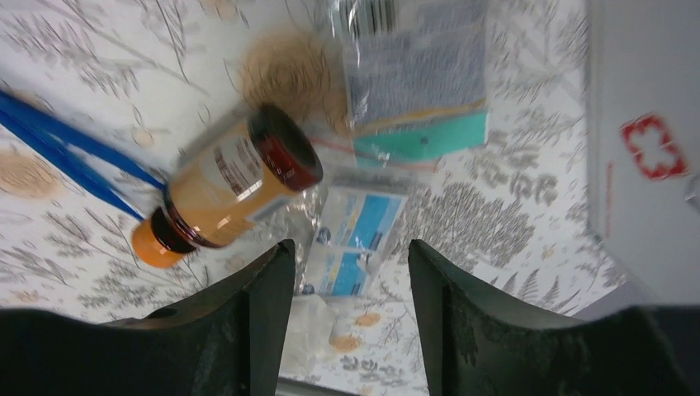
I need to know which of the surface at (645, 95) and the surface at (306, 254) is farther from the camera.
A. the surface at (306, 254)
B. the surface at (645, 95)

A

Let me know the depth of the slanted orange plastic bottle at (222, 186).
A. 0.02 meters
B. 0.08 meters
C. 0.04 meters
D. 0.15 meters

D

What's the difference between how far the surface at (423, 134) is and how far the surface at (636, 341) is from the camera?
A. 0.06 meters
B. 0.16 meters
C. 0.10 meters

B

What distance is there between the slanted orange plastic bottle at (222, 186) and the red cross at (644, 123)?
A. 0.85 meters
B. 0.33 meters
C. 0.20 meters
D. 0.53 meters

C

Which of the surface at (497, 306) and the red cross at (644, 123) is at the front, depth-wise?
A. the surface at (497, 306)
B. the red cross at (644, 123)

A

